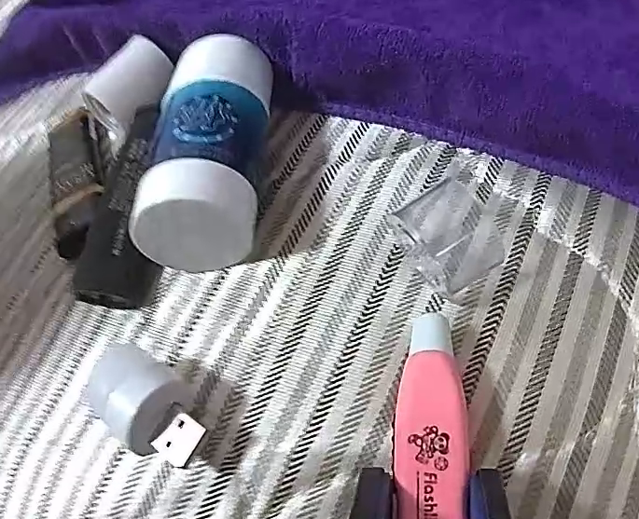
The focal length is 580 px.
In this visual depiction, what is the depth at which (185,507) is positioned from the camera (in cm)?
13.2

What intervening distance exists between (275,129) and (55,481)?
13.6cm

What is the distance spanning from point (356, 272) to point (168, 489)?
0.257ft

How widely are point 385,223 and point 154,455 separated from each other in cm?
9.3

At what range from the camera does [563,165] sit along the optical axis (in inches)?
6.24

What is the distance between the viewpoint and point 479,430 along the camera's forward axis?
5.01 inches

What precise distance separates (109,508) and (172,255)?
0.074 m

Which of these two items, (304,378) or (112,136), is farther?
(112,136)

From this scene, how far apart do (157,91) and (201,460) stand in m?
0.142

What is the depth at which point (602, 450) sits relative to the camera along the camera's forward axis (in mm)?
117

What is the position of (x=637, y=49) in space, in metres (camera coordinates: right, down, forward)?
(0.116, -0.085, 0.185)

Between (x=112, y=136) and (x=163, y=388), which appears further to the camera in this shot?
(x=112, y=136)

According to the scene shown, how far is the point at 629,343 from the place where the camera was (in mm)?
130

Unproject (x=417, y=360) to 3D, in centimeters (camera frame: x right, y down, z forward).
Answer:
(2.2, 2.3, 12.6)

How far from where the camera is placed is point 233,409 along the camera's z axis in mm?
145

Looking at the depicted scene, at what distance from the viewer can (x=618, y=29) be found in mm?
195

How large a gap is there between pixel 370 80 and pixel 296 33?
0.098 feet

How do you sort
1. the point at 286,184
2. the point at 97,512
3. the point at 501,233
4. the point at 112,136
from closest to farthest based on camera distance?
the point at 97,512 < the point at 501,233 < the point at 286,184 < the point at 112,136

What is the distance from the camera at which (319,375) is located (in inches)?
5.72

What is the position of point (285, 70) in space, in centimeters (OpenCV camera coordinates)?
(-1.3, -6.5, 19.2)

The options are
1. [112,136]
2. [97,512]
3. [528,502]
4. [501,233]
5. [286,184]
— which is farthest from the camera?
[112,136]

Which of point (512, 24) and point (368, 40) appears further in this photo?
point (512, 24)

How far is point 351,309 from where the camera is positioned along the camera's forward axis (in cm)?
15.4
